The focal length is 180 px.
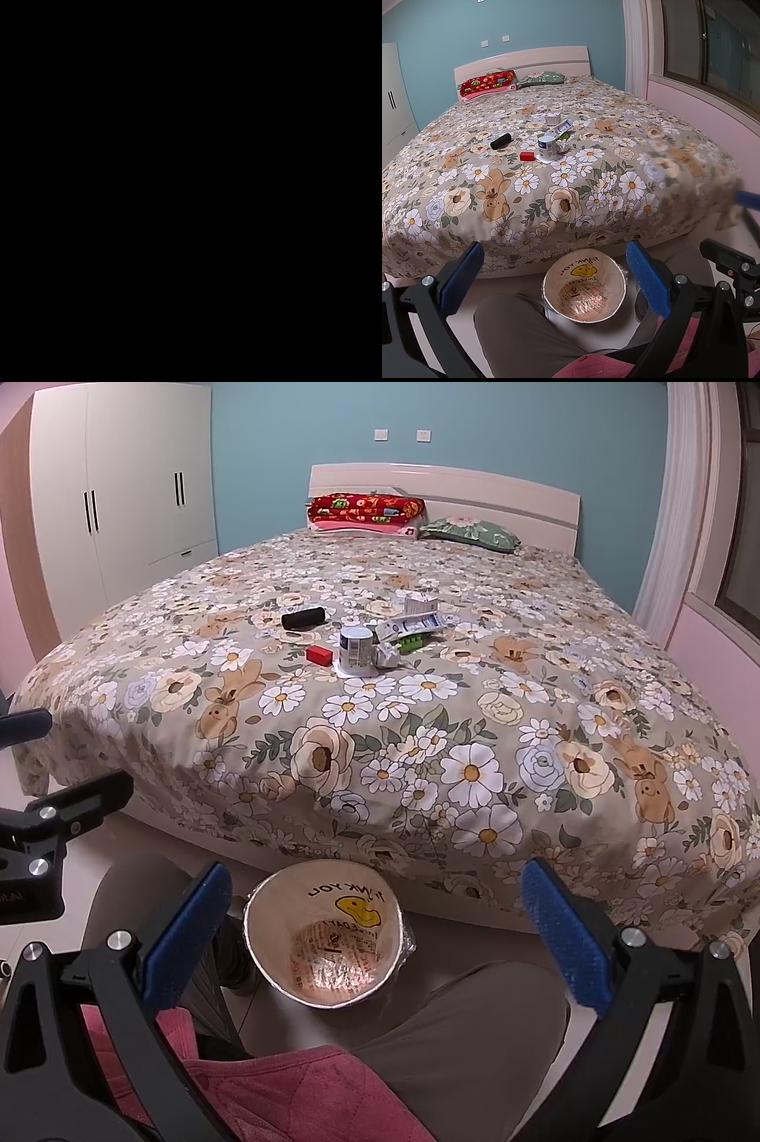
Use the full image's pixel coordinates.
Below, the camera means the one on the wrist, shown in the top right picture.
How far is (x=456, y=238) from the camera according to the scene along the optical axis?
14.29 inches

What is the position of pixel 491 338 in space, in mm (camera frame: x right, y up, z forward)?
(-136, -270, 211)

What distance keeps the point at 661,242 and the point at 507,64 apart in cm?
242.5

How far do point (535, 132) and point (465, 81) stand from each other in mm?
1788

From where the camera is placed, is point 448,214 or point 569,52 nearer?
point 448,214

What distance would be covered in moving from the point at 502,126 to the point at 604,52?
82.00 inches

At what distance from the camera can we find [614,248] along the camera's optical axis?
0.630 metres

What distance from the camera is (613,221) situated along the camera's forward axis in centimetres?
43.9

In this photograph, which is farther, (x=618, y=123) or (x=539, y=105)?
(x=539, y=105)

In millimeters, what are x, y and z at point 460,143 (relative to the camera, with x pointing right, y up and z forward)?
(-487, 206, 669)

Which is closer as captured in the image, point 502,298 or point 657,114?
point 502,298

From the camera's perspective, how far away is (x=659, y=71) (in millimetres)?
1642

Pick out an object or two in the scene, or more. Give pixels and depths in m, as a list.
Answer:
- crumpled paper ball (561,145): 0.519 m
- small white box (553,117): 0.696 m
- bag-lined bin (585,289): 0.693 m
- red block (527,156): 0.505 m
- black cylinder (501,140): 0.593 m
- bed (525,186): 0.421 m

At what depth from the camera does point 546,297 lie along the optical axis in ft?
1.457

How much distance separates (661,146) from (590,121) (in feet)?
1.087

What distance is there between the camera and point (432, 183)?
45.2cm

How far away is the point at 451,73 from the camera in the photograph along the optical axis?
5.234ft

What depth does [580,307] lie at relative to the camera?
638 millimetres
